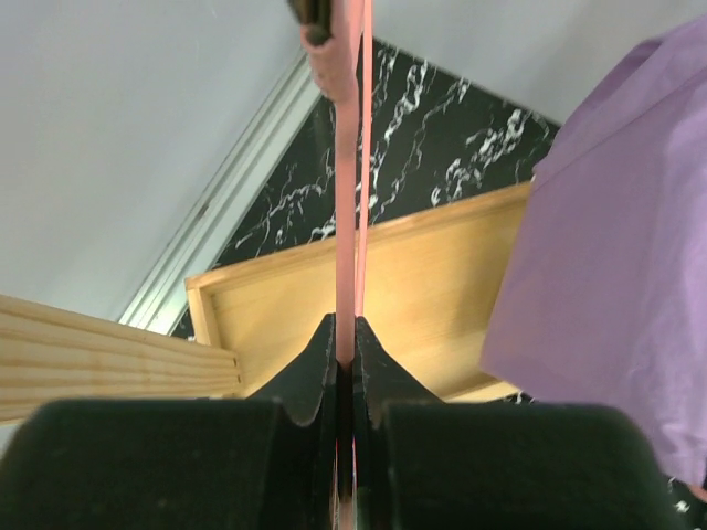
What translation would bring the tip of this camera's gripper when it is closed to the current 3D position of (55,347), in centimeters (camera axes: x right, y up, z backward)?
(-12.4, -1.4, -3.0)

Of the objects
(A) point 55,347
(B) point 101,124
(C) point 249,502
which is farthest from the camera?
(B) point 101,124

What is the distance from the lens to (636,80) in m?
0.296

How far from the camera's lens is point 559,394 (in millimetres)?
301

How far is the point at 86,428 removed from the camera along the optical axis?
0.032m

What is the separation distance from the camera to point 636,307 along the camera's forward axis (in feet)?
0.808

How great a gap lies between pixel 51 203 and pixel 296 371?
402 millimetres

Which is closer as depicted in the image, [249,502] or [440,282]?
[249,502]

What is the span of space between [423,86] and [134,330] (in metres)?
0.543

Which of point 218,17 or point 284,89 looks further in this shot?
point 284,89

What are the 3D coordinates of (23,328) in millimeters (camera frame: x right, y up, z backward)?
(-127, -23, -164)

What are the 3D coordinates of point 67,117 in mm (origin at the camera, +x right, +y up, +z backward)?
(-241, 127, -358)

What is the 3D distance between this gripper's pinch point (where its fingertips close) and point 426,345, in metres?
0.408

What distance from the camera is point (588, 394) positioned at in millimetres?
271

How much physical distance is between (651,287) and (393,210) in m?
0.377

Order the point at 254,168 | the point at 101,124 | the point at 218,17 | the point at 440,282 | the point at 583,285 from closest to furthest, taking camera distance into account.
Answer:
the point at 583,285 → the point at 101,124 → the point at 218,17 → the point at 440,282 → the point at 254,168

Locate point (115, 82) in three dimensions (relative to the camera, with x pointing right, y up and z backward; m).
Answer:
(-0.216, 0.169, -0.384)

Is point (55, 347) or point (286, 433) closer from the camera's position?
point (286, 433)

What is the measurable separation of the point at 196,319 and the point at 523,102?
544mm

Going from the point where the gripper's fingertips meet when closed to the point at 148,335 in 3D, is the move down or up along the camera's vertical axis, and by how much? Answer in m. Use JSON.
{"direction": "down", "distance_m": 0.024}

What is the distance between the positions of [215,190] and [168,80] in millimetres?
186

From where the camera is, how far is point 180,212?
0.598m

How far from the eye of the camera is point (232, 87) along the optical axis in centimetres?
55.9

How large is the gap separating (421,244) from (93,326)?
0.424m

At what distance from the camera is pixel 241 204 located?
1.950ft

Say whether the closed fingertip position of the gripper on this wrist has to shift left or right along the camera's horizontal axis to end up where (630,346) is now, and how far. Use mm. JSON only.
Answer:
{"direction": "right", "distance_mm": 160}

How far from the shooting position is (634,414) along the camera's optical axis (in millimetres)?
233
